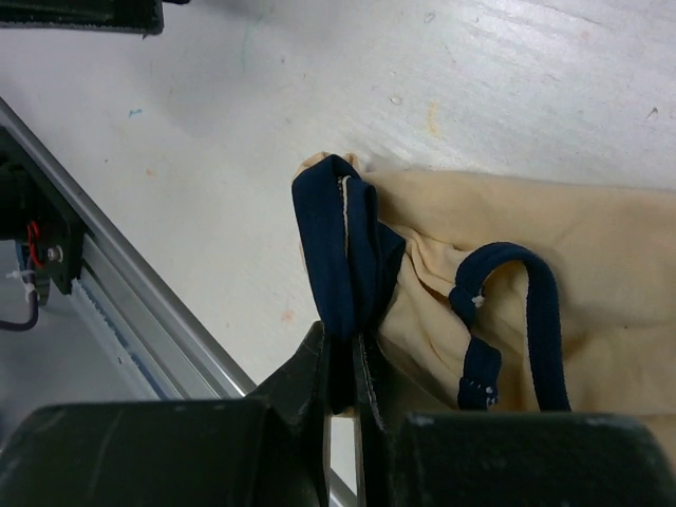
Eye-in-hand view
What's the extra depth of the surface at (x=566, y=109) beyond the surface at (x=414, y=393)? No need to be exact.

That's about 27 millimetres.

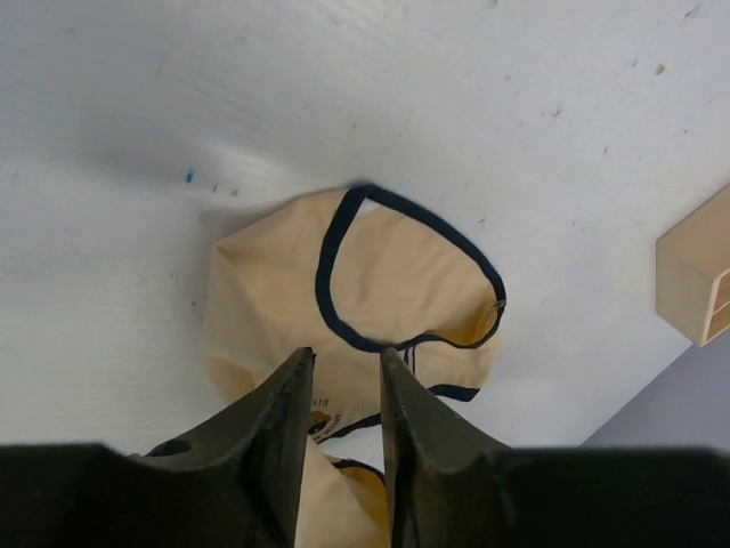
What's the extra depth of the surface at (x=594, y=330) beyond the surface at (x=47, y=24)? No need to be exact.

That's about 319 millimetres.

